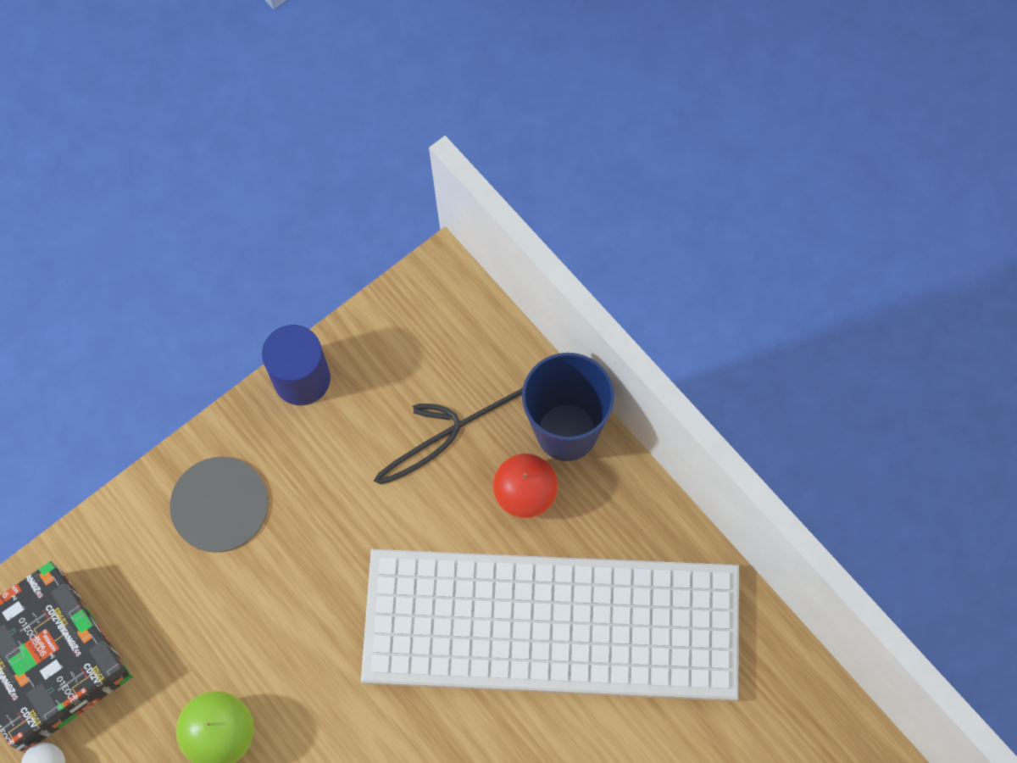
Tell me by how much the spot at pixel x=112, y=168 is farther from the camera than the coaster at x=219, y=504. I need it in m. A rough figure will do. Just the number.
1.1

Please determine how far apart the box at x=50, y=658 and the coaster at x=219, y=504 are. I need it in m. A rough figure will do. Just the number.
0.2

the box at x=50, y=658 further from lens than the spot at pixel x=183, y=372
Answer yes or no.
no

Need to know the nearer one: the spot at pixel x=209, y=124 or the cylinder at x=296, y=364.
cylinder at x=296, y=364

